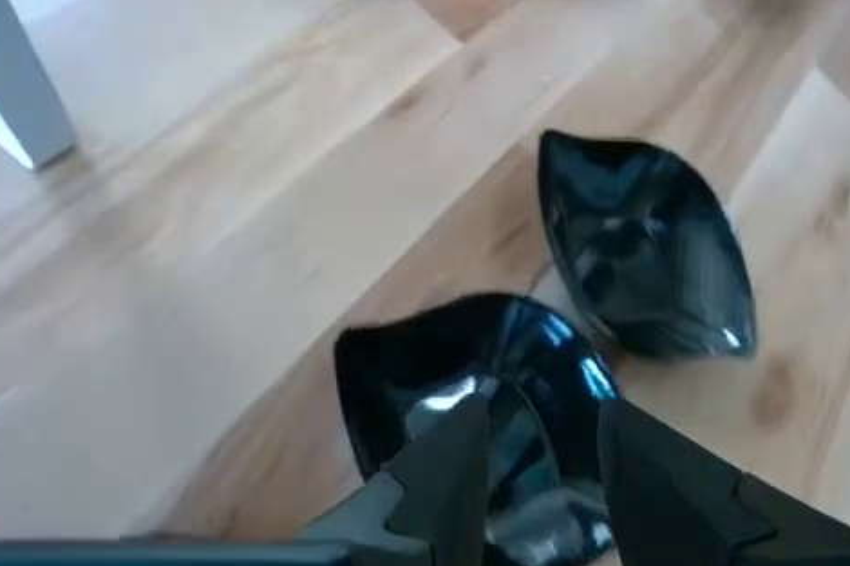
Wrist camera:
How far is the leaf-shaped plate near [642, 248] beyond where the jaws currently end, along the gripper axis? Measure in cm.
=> About 12.1 cm.
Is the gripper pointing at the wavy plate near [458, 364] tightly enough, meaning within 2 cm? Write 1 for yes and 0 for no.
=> 0
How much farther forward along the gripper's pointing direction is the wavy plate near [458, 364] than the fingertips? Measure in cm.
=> About 7.5 cm.
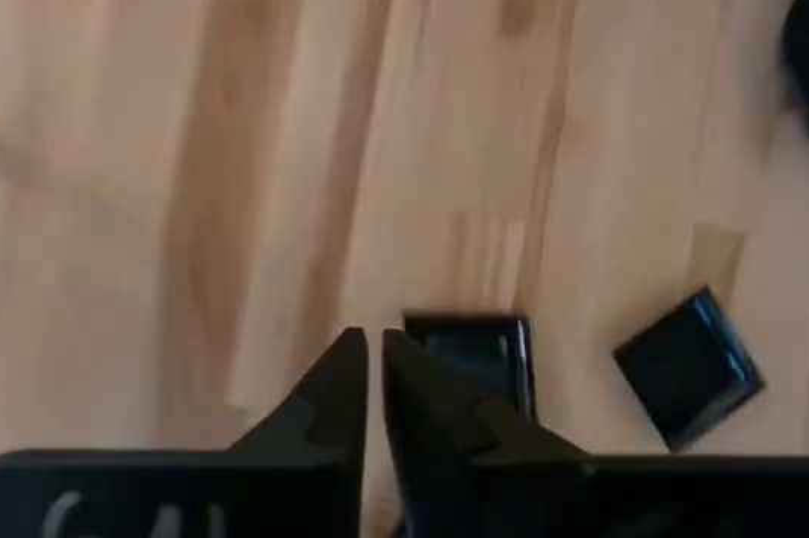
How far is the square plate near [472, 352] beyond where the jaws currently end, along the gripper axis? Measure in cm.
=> About 10.8 cm.
